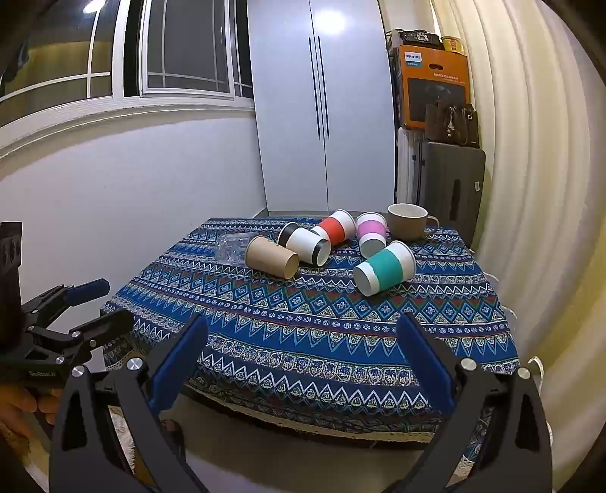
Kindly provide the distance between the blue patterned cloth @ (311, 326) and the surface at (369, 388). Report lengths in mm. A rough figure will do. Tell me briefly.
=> About 125mm apart.
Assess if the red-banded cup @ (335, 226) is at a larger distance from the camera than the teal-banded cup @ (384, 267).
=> Yes
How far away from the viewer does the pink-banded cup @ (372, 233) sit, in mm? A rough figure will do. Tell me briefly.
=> I'd estimate 445mm.
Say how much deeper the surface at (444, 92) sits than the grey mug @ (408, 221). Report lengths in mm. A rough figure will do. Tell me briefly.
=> It's 399mm deeper.
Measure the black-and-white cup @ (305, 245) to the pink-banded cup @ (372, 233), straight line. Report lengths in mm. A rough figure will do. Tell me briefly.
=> That's roughly 135mm.
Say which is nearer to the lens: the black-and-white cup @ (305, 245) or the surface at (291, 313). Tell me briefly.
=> The surface at (291, 313) is nearer the lens.
